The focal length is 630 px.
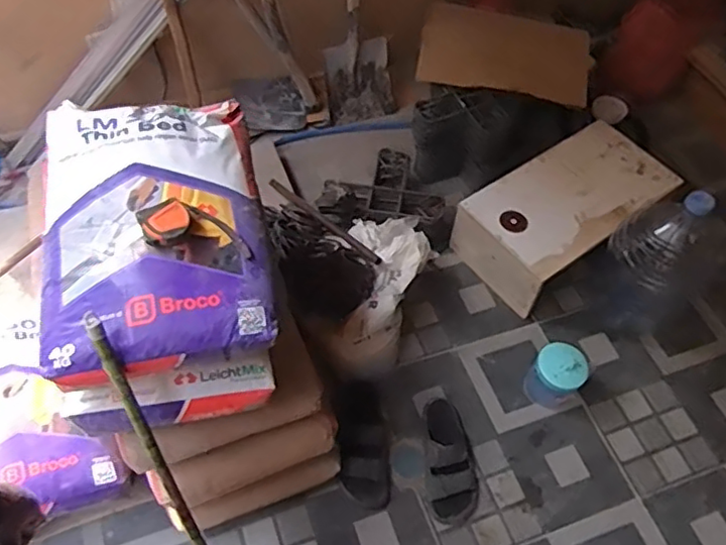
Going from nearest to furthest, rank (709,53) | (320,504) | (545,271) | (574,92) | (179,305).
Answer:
(179,305)
(320,504)
(545,271)
(574,92)
(709,53)

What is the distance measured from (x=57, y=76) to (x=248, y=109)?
2.106ft

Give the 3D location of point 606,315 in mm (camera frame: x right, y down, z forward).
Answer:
(718, 127, 1884)

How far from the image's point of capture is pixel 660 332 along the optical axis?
6.104 ft

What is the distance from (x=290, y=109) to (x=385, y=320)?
1.114m

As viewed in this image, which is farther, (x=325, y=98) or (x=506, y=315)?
(x=325, y=98)

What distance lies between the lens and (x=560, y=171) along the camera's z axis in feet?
6.488

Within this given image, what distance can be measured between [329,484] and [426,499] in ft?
0.788

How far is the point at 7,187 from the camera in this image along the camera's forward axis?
207.4 cm

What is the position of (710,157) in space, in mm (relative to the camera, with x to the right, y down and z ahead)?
(1277, -421, 2361)

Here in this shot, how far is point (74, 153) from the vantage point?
3.220 ft

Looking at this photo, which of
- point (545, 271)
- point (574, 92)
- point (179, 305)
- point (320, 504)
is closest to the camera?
point (179, 305)

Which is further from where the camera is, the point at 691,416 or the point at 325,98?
the point at 325,98

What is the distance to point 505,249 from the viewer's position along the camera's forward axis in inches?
72.43

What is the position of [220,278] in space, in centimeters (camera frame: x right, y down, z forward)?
(-21.0, 0.8, 91.8)

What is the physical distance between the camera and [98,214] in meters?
0.928

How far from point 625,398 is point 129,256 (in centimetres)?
142.1

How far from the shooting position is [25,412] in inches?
48.45

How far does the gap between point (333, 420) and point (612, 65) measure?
1.875 m

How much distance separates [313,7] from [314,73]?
0.249 m

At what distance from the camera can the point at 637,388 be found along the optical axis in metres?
1.791

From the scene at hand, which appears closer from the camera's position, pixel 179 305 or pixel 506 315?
pixel 179 305

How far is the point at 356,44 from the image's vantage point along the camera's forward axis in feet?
7.539
